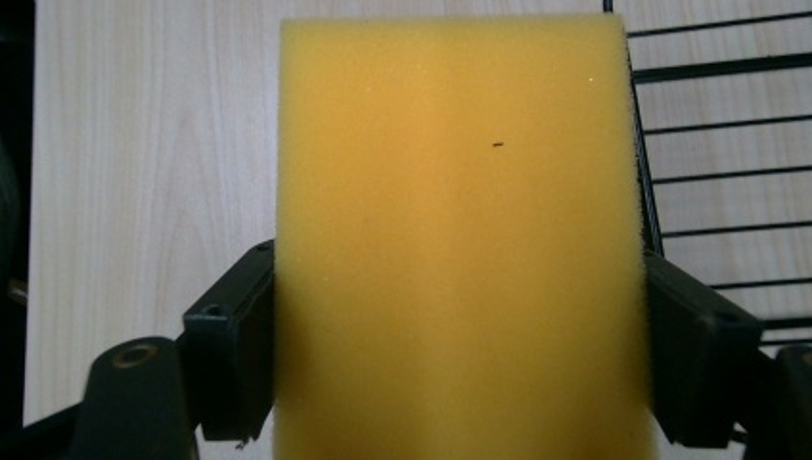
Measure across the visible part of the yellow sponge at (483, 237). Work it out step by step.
True size: about 6.0 cm
Edge pixels: (278, 237), (638, 237)
Apparent size = 638 - 278 = 360 px
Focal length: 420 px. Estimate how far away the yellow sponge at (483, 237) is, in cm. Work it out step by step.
Distance = focal length * true size / apparent size = 420 * 6.0 / 360 = 7.0 cm
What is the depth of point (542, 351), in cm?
6.6
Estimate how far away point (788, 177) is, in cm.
16.7
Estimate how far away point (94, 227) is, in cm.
17.9
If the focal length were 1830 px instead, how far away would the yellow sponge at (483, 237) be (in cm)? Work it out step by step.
Distance = focal length * true size / apparent size = 1830 * 6.0 / 360 = 30.5 cm
